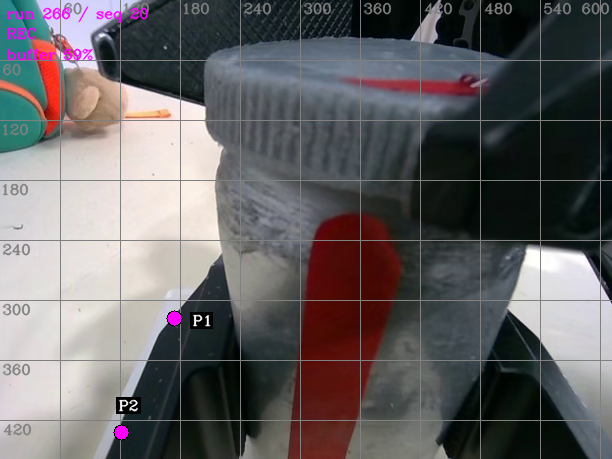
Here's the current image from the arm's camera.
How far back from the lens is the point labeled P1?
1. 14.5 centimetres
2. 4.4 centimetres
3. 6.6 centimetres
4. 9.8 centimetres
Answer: 3
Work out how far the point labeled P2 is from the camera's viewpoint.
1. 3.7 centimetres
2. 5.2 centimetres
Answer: 2
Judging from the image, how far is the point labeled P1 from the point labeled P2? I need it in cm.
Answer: 1.9 centimetres
